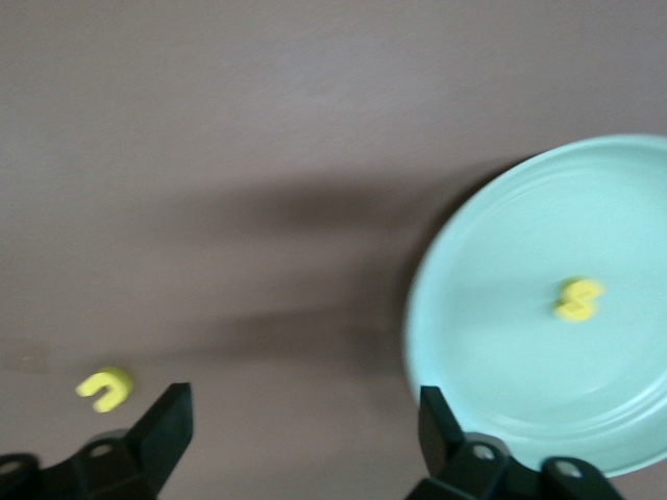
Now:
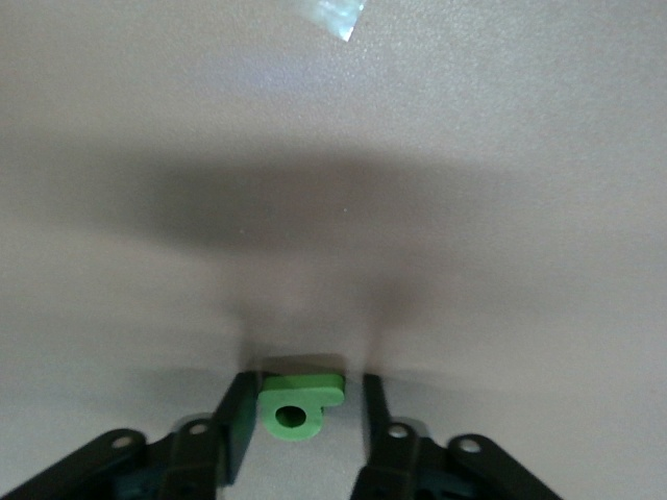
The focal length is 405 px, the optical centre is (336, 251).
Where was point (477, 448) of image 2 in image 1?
on the gripper
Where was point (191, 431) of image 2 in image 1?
on the gripper
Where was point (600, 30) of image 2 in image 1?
[150, 344]
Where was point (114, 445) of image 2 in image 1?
on the gripper
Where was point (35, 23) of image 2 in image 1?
out of view
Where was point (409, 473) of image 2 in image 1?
on the gripper
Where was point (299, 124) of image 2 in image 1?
[44, 418]
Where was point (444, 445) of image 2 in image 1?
on the gripper
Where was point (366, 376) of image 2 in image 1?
on the gripper
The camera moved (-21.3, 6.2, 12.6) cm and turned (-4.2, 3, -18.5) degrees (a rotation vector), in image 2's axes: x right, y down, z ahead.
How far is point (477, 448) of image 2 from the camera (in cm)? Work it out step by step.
Match in image 1: it moves with the camera, so can't triangulate
Depth ≈ 10.5 cm
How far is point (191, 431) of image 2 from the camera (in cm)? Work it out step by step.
Match in image 1: it moves with the camera, so can't triangulate
Depth ≈ 11.4 cm
